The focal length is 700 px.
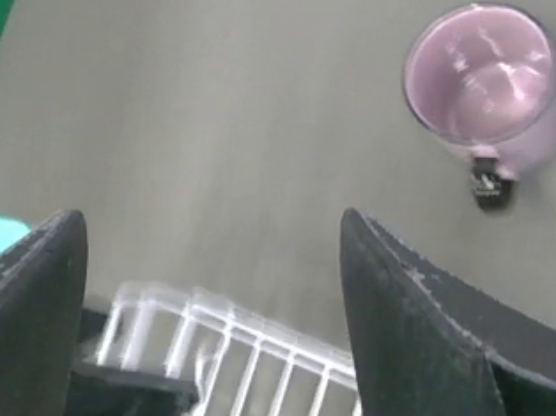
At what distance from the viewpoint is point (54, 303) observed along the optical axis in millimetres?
118

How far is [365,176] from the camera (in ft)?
1.724

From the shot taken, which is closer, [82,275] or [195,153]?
[82,275]

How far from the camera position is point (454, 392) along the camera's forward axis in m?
0.082

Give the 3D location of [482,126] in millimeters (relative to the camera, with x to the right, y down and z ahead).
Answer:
(142, -58, 492)

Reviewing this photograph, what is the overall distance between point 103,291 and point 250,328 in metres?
0.156

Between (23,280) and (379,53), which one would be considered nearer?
(23,280)

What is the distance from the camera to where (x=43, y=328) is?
0.112 metres

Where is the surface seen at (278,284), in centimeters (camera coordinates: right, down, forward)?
(0.0, 5.7, 54.0)

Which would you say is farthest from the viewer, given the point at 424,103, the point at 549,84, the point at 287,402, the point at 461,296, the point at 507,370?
the point at 287,402

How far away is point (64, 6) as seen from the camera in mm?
732

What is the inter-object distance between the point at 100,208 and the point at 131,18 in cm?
19.5

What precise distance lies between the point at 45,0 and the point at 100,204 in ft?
0.896

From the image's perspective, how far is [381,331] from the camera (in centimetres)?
11.6

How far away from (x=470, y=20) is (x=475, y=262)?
159 millimetres

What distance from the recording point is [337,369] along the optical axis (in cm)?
50.4

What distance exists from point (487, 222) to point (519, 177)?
36 mm

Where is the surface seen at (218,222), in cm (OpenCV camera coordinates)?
(-5.0, 1.1, 57.7)

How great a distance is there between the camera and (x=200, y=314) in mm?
564

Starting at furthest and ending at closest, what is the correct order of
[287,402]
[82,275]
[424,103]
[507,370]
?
1. [287,402]
2. [424,103]
3. [82,275]
4. [507,370]

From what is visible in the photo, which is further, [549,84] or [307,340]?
[307,340]

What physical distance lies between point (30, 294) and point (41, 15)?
2.371 ft

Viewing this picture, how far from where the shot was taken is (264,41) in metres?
0.596
